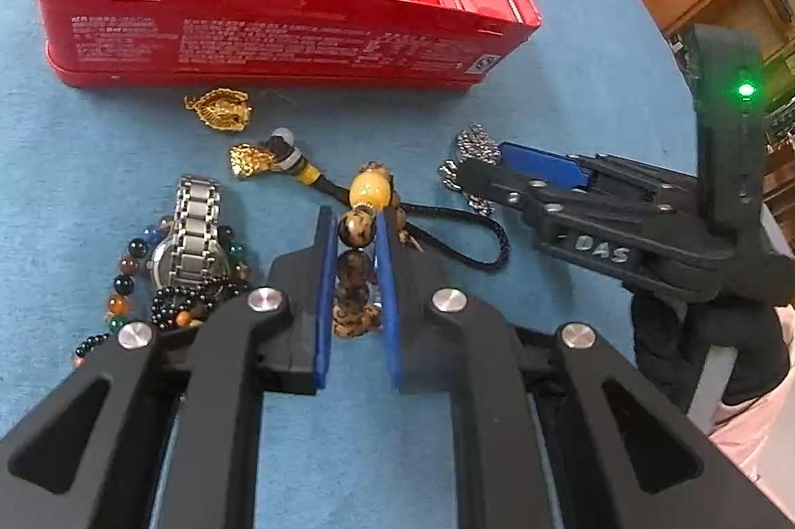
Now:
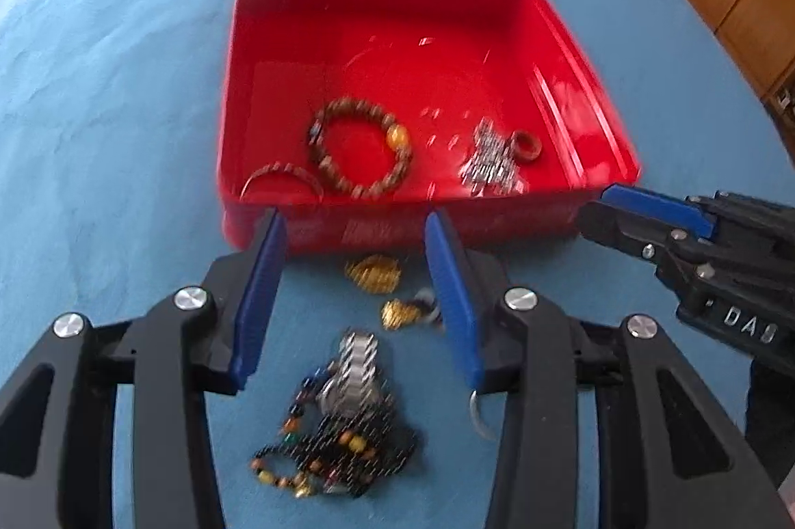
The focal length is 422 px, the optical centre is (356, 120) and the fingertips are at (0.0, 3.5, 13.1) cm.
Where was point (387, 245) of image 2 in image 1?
[236, 76]
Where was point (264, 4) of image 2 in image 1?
out of view
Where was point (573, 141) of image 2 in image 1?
out of view
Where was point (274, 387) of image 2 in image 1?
[96, 252]
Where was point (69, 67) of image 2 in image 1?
out of view
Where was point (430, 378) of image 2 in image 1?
[290, 243]
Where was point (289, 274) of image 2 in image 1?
[118, 107]
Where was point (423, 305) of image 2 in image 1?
[280, 149]
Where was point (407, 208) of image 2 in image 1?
[260, 18]
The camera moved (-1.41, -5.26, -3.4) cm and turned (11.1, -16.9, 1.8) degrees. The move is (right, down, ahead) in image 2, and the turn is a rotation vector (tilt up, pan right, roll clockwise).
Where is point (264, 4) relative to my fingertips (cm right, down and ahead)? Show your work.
Match in image 1: out of view, so can't triangulate
Estimated depth ≈ 32.5 cm
Right of the camera ≈ -7.4 cm
Down from the camera ≈ -9.3 cm
From the fingertips = (right, down, depth) - fingertips = (-7.4, -9.3, 32.5) - (0.0, 3.5, 13.1) = (-7.4, -12.8, 19.4) cm
Would the fingertips close on that exact spot? no
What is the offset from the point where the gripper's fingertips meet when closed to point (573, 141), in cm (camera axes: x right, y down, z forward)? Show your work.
Match in image 1: out of view, so can't triangulate
Estimated depth ≈ 29.6 cm
Right of the camera ≈ 16.8 cm
Down from the camera ≈ 1.6 cm
From the fingertips = (right, down, depth) - fingertips = (16.8, 1.6, 29.6) - (0.0, 3.5, 13.1) = (16.8, -1.9, 16.5) cm
Would the fingertips close on that exact spot? no
